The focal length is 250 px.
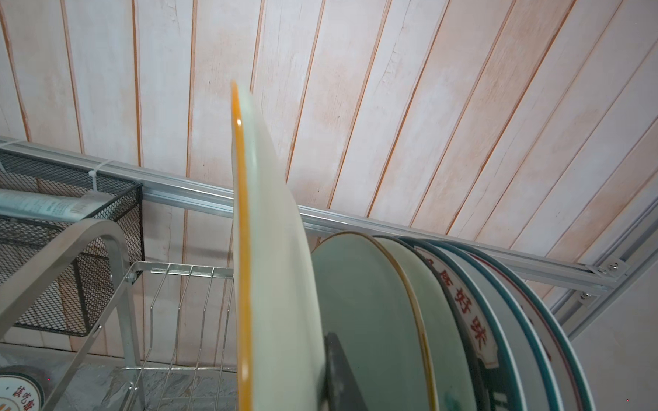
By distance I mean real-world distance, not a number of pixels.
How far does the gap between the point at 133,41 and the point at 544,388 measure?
1.487 feet

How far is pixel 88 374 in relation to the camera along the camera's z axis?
1.314 feet

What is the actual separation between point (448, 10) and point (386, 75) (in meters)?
0.092

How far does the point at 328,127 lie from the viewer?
348mm

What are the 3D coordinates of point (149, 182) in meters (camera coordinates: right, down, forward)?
(-0.233, -0.028, 0.296)

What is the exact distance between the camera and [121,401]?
388 millimetres

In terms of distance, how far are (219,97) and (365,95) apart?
19.3 centimetres

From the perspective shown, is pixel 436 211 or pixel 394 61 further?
pixel 436 211

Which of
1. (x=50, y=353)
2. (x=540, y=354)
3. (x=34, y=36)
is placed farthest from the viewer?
(x=50, y=353)

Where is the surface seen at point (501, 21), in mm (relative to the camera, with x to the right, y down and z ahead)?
(205, -208, 325)

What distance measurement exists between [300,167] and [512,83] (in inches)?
11.82

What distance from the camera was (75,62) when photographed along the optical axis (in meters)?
0.269

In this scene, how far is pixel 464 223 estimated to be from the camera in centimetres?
43.9

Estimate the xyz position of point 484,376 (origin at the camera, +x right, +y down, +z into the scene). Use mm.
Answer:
(77, 80, 133)

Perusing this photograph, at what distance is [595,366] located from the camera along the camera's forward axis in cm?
48.5

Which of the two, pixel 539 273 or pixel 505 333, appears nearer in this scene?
pixel 505 333

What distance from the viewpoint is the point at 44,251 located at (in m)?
0.133

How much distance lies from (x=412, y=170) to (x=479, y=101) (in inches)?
4.60

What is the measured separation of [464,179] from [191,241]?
445 mm

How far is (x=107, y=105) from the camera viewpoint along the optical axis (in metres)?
0.293

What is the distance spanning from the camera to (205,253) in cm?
39.9

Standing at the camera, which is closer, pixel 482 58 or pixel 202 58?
pixel 202 58

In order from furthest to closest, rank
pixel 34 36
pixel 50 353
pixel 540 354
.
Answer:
pixel 50 353
pixel 34 36
pixel 540 354
